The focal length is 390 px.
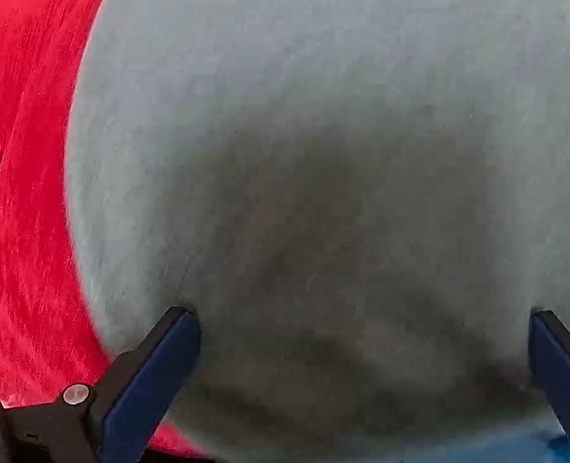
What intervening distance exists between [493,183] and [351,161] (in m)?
0.042

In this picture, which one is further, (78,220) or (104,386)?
(78,220)

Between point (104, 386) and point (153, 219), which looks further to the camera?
point (153, 219)

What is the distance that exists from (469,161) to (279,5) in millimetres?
88

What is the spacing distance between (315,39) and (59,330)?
0.146 meters

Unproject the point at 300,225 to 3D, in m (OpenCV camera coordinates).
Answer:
(0.005, -0.002, 0.111)

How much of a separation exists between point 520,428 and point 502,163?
84mm

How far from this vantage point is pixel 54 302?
13.4 cm

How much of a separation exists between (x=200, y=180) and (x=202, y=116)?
2.1 cm

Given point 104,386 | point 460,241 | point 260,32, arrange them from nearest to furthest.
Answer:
1. point 104,386
2. point 460,241
3. point 260,32

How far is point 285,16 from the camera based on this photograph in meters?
0.122

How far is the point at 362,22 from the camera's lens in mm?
115

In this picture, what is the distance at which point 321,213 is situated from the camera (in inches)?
4.34

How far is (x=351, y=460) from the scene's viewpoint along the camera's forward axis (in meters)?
0.103

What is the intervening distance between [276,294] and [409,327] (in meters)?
0.039

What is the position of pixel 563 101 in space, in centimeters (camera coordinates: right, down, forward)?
(8.8, -4.1, 9.5)

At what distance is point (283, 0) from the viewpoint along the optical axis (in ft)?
0.411

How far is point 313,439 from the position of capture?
0.346ft

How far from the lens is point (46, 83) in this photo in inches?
6.59

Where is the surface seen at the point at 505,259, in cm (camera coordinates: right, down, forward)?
(6.1, 0.9, 9.6)

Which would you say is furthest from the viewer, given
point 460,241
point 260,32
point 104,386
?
point 260,32

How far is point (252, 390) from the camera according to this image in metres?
0.109
